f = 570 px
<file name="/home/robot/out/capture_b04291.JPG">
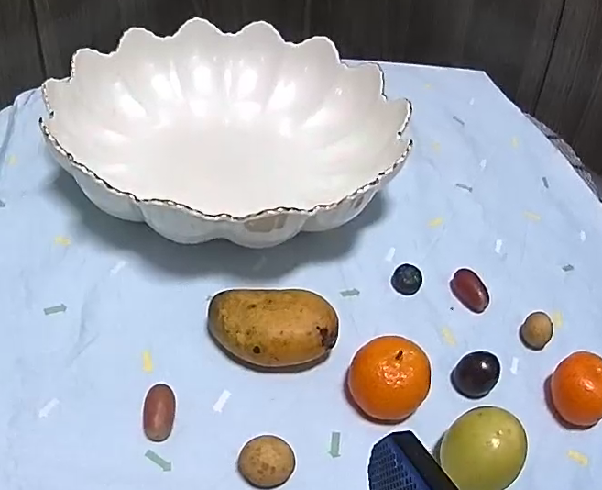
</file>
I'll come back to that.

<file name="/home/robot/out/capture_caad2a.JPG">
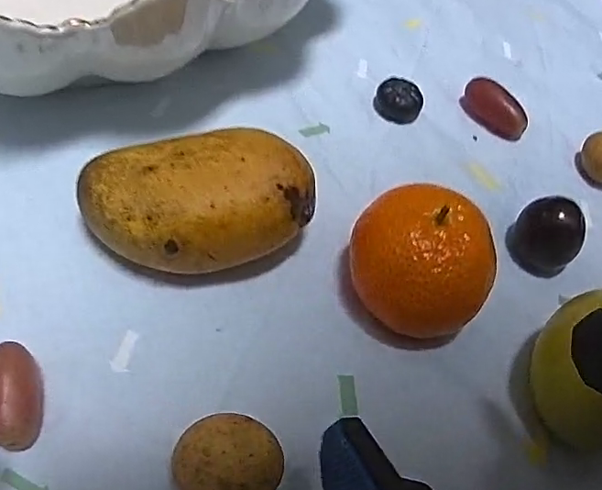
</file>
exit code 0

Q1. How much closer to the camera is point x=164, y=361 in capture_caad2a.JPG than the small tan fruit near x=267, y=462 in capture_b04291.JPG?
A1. 10.0 cm.

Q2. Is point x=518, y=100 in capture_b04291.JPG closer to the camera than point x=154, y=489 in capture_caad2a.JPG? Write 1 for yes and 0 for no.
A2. 0

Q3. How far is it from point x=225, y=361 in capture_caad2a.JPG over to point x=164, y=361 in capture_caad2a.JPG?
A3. 1.8 cm.

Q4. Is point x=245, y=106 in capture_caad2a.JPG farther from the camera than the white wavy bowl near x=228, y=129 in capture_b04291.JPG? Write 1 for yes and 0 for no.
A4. 0

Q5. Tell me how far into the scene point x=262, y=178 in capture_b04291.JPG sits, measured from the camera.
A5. 44.4 cm.

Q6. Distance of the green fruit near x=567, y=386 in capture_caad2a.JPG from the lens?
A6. 14.5 cm.

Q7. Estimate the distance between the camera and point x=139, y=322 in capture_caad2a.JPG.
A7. 16.5 cm.

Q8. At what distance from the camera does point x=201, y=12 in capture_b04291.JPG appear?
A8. 68.7 cm.

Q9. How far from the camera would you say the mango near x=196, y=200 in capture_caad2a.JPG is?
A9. 15.8 cm.

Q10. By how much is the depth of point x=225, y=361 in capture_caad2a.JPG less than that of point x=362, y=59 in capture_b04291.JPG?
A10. 64.9 cm.

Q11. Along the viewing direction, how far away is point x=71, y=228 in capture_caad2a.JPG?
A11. 18.1 cm.

